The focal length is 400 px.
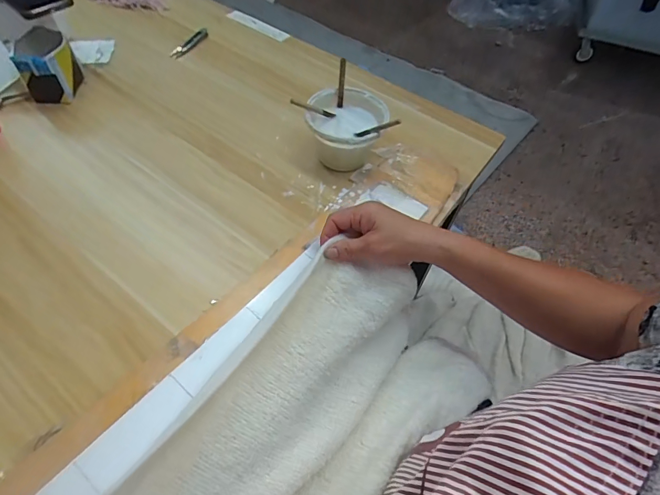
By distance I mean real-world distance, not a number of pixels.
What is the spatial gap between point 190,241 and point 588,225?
5.038 ft

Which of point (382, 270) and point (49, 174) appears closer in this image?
point (382, 270)

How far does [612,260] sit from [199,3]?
149.3cm

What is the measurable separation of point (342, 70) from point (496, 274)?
0.325m

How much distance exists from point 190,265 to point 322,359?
19.1 centimetres

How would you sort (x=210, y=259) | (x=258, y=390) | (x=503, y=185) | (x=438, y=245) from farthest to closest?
(x=503, y=185) → (x=210, y=259) → (x=438, y=245) → (x=258, y=390)

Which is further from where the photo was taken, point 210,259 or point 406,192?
point 406,192

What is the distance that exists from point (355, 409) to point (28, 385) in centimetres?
31.8

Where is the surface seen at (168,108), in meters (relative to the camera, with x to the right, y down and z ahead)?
(-0.249, -0.214, 0.616)

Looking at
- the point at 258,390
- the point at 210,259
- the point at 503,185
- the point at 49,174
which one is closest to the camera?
the point at 258,390

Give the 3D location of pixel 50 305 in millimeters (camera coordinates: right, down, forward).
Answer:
(-299, 62, 429)

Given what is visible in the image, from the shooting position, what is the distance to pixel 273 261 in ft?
1.592

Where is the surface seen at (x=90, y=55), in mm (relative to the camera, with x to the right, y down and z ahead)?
(-409, -329, 685)

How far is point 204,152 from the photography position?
0.579m

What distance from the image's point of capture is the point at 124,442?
1.160 ft

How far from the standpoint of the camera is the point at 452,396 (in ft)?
1.508

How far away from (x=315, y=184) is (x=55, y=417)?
38.5 centimetres

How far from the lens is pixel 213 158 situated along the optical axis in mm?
571

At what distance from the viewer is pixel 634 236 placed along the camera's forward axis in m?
1.475

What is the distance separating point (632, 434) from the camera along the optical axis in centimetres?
20.1

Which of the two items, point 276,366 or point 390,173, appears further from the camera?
point 390,173

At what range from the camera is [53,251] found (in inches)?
18.29

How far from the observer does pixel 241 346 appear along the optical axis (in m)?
0.409
